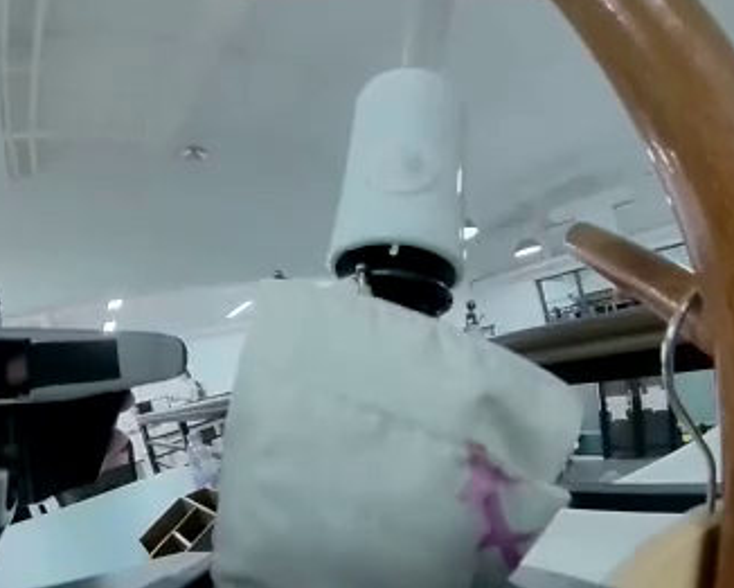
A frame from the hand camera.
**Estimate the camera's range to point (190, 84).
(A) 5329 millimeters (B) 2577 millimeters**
B

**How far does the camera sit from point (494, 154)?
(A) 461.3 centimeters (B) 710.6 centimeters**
A

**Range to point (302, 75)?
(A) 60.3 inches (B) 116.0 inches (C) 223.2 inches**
B

